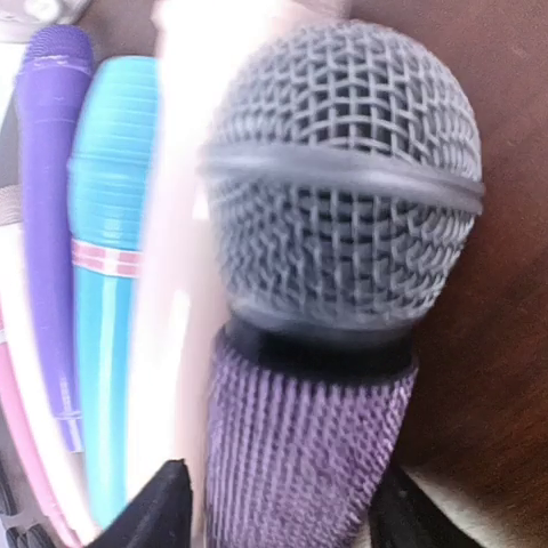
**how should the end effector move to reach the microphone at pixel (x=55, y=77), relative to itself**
4.4 in left / 4.5 in up / 4.8 in forward

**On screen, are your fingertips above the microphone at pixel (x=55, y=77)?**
no

